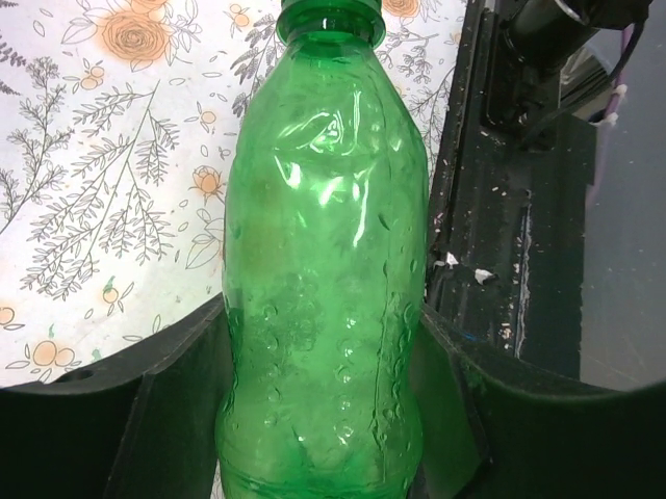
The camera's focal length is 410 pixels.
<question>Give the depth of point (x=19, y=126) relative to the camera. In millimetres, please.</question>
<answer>Its depth is about 243 millimetres.</answer>
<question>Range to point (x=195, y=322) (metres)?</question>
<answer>I'd estimate 0.110 metres.</answer>
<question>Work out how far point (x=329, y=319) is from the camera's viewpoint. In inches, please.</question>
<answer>Its depth is about 3.6 inches.</answer>
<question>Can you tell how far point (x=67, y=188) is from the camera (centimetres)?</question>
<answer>It's roughly 24.0 centimetres from the lens.</answer>
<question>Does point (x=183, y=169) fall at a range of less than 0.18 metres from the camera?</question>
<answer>nope</answer>
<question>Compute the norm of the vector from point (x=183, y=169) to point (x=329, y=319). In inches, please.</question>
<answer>About 8.1 inches apart.</answer>
